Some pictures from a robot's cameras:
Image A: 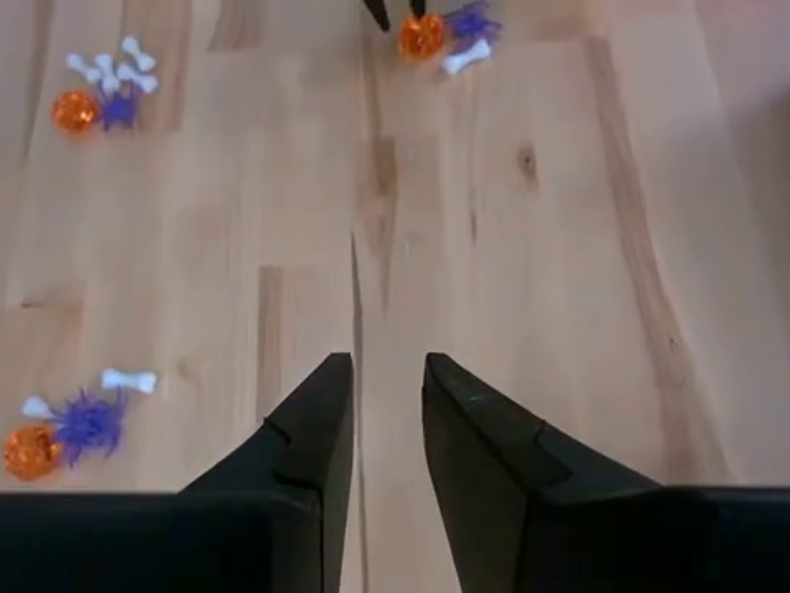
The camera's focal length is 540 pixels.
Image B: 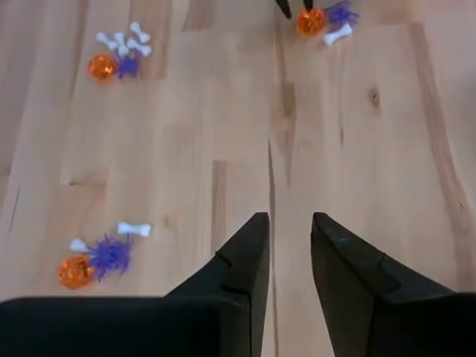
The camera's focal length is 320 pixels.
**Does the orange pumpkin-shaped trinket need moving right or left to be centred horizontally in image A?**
Right

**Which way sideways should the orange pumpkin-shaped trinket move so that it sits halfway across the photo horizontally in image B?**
Right

